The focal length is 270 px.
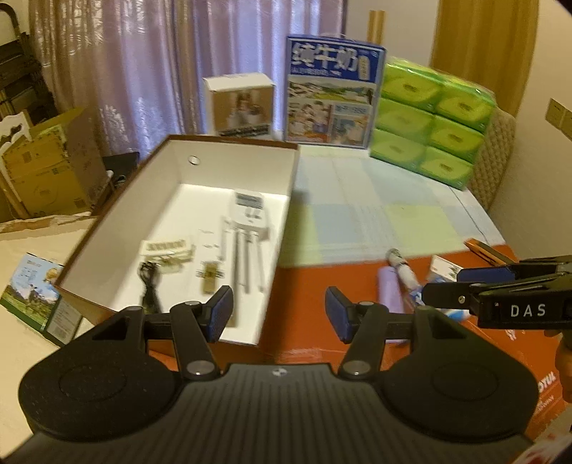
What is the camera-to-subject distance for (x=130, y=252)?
0.379 m

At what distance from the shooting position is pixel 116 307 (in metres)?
0.328

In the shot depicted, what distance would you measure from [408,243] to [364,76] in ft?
1.273

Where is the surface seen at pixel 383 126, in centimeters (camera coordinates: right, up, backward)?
(24.5, 23.4, -56.3)

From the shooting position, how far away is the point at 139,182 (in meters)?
0.381

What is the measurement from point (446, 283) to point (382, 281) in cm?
21.5

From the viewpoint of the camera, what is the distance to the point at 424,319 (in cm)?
7.9

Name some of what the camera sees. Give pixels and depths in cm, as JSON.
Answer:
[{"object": "open box", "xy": [118, 228], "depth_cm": 34.1}]

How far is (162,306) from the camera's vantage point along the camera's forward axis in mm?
338

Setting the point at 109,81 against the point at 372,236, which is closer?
the point at 372,236

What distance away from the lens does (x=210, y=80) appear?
49.0cm

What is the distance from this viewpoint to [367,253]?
0.421m

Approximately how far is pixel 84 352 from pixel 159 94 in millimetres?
1622

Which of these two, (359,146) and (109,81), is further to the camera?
(109,81)

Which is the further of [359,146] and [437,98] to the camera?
[359,146]

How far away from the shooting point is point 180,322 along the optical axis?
0.274 ft

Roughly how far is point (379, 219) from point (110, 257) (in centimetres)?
46.2

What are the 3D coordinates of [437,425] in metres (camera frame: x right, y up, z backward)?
(0.032, -0.041, -0.035)
